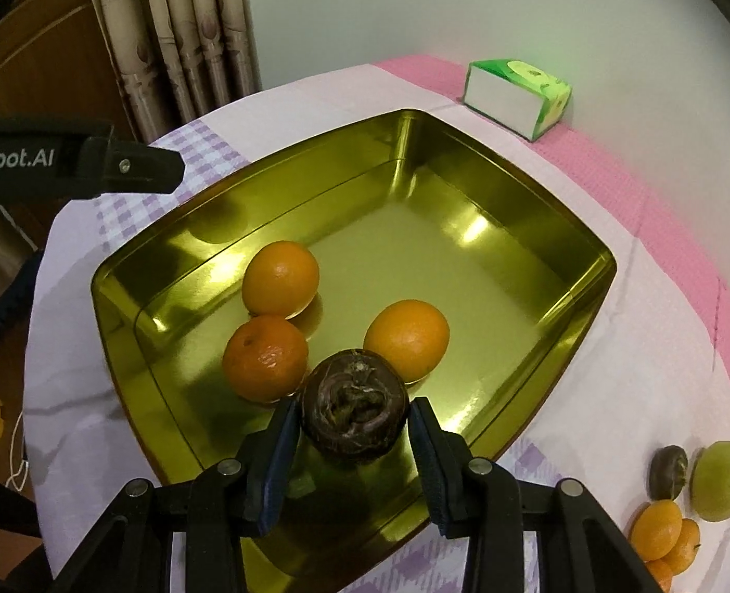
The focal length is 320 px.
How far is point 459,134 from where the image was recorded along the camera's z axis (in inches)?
7.41

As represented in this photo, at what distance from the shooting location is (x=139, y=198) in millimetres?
215

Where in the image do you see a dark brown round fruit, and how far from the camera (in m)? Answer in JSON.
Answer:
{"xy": [354, 408], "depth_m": 0.106}

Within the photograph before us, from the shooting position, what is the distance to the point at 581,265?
0.166m

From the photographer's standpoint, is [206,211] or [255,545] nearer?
[255,545]

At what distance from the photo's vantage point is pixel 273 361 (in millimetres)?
122

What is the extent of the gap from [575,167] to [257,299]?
13.53 inches

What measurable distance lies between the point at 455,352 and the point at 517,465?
0.068 meters

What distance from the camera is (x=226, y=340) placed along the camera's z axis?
0.156 metres

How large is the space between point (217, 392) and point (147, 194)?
0.192 m

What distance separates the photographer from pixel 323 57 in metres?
0.604

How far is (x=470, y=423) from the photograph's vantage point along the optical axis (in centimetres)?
14.1

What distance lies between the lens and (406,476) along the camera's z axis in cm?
12.7

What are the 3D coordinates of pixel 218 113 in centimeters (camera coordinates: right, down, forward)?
(-15.8, -20.7, 28.6)

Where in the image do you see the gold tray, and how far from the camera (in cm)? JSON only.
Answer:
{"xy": [433, 252], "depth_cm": 19.2}

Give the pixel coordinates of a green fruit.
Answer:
(725, 481)

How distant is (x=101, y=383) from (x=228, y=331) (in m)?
0.091

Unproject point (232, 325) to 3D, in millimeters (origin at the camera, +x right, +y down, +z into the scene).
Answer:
(-70, 15, 161)

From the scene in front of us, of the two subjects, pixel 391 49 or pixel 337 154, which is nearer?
pixel 337 154

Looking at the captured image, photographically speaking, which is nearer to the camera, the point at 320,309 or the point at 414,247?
the point at 320,309
